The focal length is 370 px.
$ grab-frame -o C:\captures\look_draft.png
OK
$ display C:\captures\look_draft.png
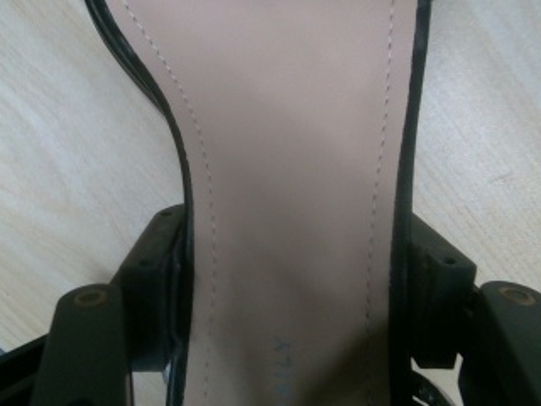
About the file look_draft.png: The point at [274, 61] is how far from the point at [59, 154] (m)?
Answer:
0.081
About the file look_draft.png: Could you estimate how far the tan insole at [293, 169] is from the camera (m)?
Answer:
0.071
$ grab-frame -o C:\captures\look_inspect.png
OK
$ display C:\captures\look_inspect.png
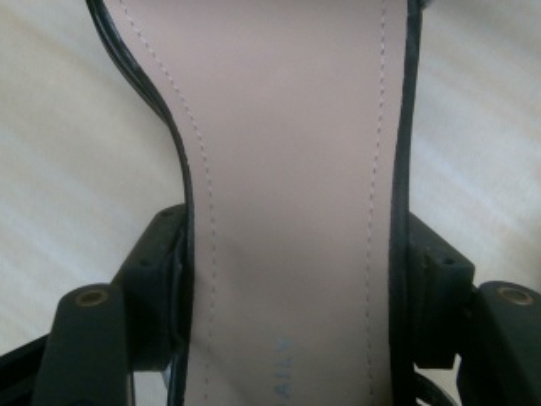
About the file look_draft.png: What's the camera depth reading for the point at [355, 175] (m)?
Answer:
0.071
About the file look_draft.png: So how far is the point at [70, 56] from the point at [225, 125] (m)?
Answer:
0.066
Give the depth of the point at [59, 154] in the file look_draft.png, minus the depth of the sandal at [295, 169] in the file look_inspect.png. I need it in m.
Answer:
0.041
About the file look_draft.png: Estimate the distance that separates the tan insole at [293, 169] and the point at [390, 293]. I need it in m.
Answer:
0.031
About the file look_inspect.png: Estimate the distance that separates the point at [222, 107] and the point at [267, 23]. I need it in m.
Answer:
0.019
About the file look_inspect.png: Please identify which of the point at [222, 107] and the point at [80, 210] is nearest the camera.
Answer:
point at [222, 107]
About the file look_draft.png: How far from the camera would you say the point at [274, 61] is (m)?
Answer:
0.071
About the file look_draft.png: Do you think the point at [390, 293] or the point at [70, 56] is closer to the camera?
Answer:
point at [390, 293]
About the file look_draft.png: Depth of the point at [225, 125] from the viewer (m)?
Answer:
0.072
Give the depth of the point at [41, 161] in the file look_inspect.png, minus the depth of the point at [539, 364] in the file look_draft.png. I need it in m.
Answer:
0.103
